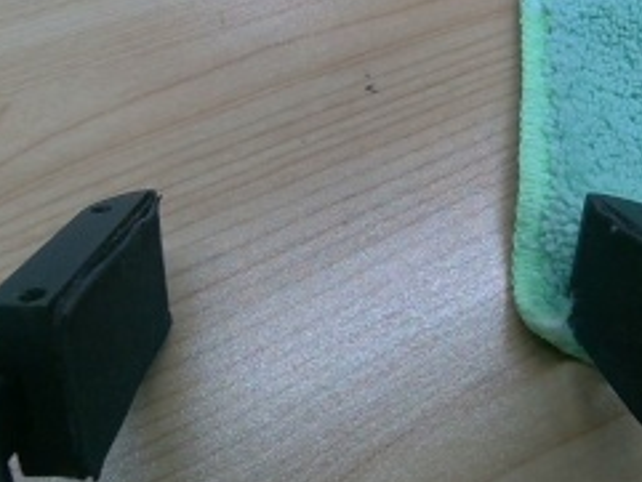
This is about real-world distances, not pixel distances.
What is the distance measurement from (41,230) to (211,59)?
52 mm

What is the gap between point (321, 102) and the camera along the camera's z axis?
12.5 cm

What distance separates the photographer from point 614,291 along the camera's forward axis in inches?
3.20

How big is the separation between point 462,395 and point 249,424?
1.44 inches

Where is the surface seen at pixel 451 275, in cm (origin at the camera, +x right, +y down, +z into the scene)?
(2.5, 0.6, 10.8)

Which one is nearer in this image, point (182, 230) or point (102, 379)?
point (102, 379)

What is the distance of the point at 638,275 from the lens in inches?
3.00

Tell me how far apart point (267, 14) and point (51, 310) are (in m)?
0.10

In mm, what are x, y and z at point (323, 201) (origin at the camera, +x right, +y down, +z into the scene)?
(1, -8, 115)

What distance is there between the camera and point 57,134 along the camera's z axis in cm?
12.2

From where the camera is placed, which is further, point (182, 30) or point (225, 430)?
point (182, 30)

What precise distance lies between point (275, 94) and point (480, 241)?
0.177ft

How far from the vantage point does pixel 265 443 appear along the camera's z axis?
9.5cm

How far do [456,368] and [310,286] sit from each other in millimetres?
30

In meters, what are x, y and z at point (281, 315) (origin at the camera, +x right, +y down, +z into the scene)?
(-0.007, 0.013, 0.105)

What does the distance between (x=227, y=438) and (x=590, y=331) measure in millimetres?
61

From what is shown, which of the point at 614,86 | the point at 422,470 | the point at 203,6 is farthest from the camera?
the point at 203,6

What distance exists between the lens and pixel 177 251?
0.11m

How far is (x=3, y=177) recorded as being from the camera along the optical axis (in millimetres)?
117

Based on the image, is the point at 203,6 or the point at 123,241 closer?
the point at 123,241

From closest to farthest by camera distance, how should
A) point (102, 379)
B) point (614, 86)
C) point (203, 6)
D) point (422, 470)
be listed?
point (102, 379), point (422, 470), point (614, 86), point (203, 6)

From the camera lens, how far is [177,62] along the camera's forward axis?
130 millimetres

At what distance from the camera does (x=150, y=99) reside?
0.12 meters
